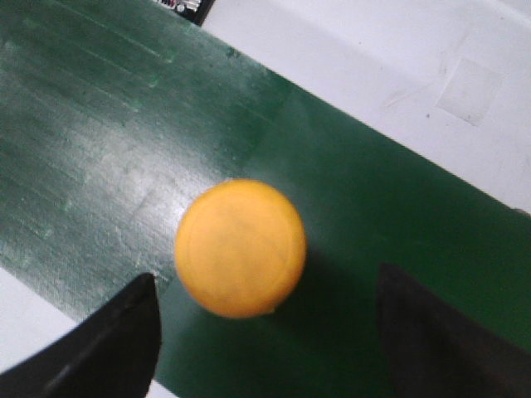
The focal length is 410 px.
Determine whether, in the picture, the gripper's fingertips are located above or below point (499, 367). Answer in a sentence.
In the picture, the gripper's fingertips are above point (499, 367).
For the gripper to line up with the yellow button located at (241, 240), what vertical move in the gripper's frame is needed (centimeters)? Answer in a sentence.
The up/down move of the end effector in its own frame that lines it up with the yellow button located at (241, 240) is 1.7 cm up.
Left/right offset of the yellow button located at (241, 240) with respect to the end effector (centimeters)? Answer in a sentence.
The left/right gap between the gripper fingers and the yellow button located at (241, 240) measures 0.9 cm to the left.
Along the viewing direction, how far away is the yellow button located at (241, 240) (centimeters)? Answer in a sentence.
The yellow button located at (241, 240) appears at a camera distance of 11.4 cm.
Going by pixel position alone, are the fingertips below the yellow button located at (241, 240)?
Yes.
